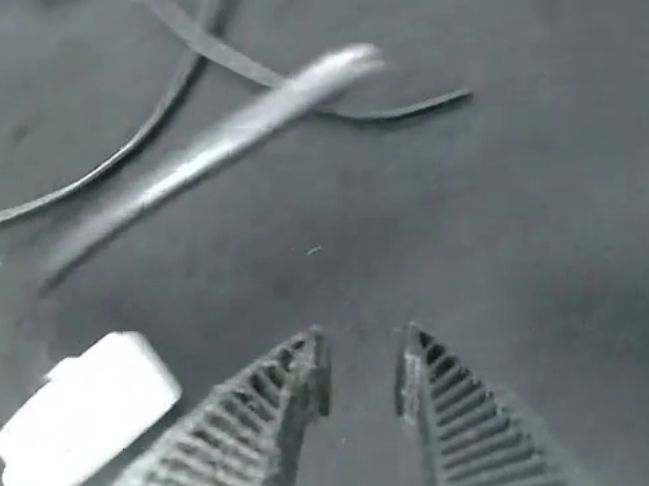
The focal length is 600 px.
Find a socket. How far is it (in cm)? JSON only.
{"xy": [86, 411], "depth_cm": 19.8}
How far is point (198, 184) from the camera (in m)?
0.22
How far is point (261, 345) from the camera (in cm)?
20.9
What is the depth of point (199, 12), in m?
0.22
